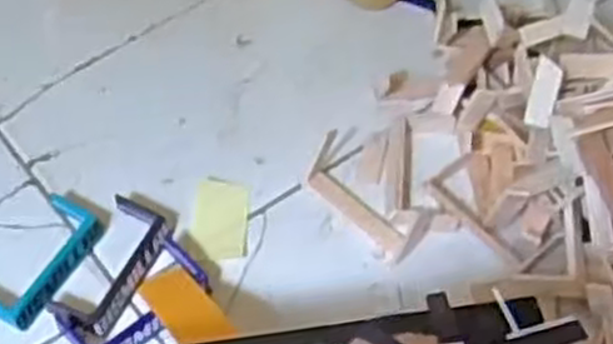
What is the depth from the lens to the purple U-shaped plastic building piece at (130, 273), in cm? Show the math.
Edges: (156, 204), (72, 342)
True span across the view ≈ 12.3 cm
Span in pixels = √((156 - 72)² + (342 - 204)²) = 162 px
Focal length ≈ 940 px
Distance = focal length · true span / span in pixels = 940 · 12.3 / 162 = 71.4 cm
